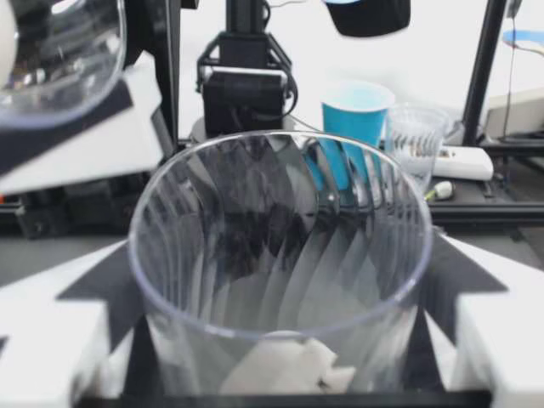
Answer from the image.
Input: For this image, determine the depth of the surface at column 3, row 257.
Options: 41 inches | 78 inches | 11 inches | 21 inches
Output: 21 inches
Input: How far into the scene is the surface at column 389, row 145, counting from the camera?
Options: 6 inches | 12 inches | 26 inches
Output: 26 inches
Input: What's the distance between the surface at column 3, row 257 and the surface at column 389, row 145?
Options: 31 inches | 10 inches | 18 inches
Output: 18 inches
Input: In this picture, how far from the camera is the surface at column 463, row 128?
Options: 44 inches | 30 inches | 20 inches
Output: 30 inches
